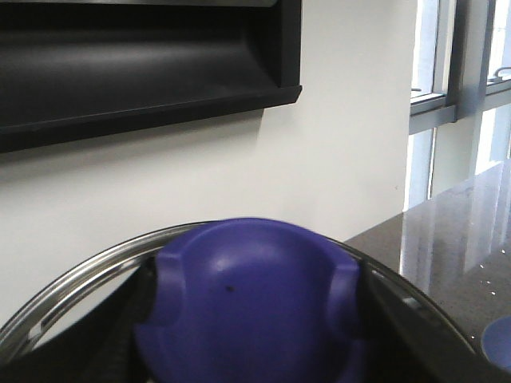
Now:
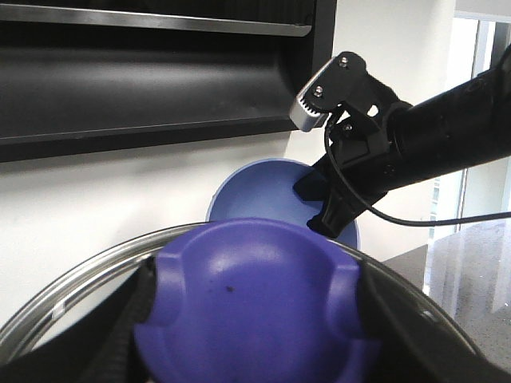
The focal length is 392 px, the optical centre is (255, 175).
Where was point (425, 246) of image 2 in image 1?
[401, 214]
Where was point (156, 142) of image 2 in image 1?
[121, 129]
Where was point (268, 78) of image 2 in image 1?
[237, 54]
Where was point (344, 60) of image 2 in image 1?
moved
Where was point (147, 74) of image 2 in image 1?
[104, 56]
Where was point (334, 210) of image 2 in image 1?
moved
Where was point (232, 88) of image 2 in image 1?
[199, 66]
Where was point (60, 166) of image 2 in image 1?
[16, 161]
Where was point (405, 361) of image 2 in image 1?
on the gripper
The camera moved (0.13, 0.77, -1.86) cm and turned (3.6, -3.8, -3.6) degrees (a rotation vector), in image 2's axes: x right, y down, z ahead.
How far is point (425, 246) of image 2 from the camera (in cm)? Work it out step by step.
Same point in image 1: (401, 214)
Lens distortion: small
Without the rotation = (401, 214) rotated by (-3.6, 3.8, 3.6) degrees = (429, 251)
Disparity in y = 251 - 246 = 5 px, too small to triangulate
Depth by eye ~ 84.6 cm
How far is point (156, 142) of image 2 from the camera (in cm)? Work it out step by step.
Same point in image 1: (121, 129)
Lens distortion: small
Without the rotation = (121, 129) rotated by (-3.6, 3.8, 3.6) degrees = (152, 147)
Disparity in y = 147 - 142 = 5 px, too small to triangulate
Depth by eye ~ 42.0 cm
